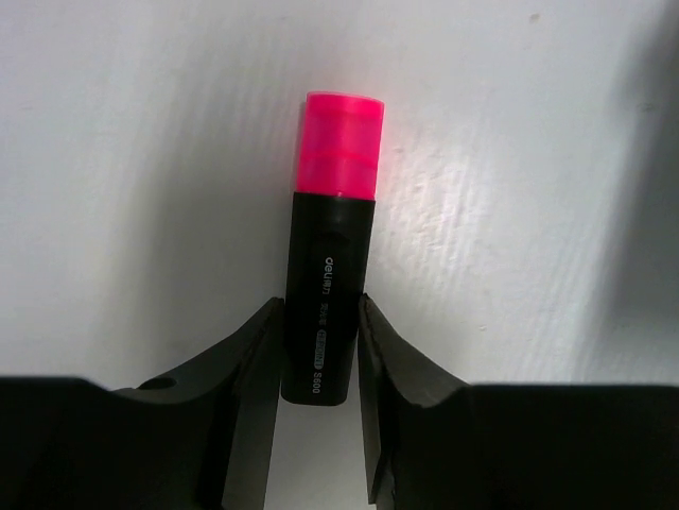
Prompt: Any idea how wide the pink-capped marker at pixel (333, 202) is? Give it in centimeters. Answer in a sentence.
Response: The pink-capped marker at pixel (333, 202) is roughly 2.6 cm across.

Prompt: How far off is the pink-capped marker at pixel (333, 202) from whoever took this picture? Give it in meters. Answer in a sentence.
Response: The pink-capped marker at pixel (333, 202) appears at a camera distance of 0.131 m.

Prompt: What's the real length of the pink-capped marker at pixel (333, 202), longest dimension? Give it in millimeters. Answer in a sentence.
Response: Lengthwise, the pink-capped marker at pixel (333, 202) comes in at around 102 mm.

